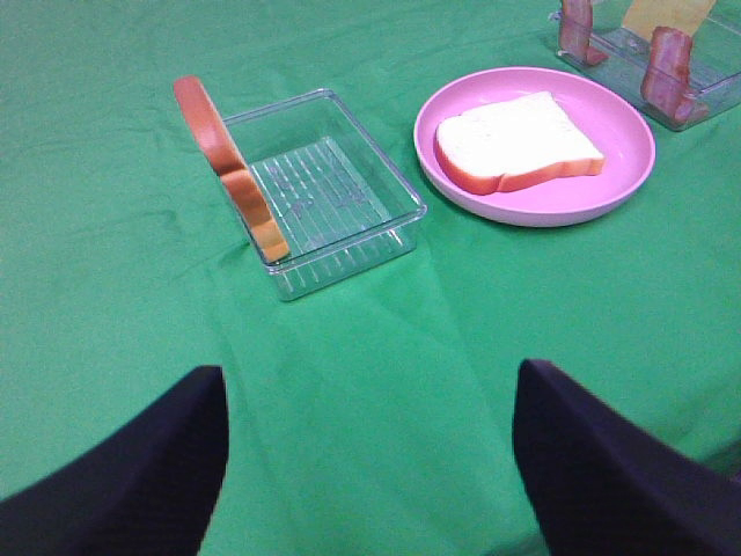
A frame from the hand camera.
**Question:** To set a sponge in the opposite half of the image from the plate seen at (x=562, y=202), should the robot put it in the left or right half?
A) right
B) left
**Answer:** B

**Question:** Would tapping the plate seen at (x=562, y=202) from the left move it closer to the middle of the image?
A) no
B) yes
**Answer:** A

